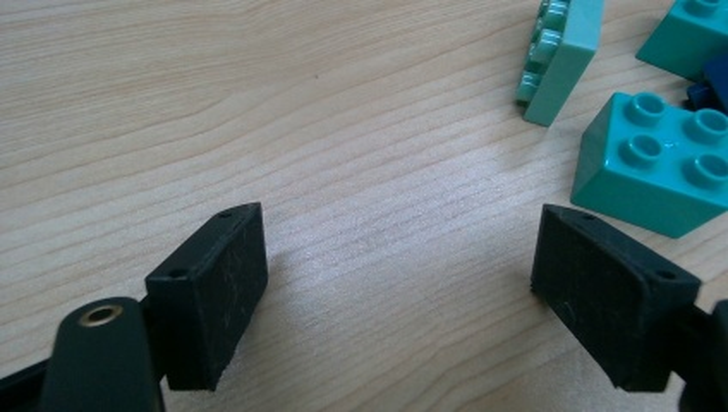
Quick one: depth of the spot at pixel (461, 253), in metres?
0.108
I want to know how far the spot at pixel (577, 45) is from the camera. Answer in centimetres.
10.4
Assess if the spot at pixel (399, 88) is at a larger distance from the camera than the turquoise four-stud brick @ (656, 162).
Yes
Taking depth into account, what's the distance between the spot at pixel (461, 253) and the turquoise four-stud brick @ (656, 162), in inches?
2.2
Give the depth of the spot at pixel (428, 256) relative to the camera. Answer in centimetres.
10.7
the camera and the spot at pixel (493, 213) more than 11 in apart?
No
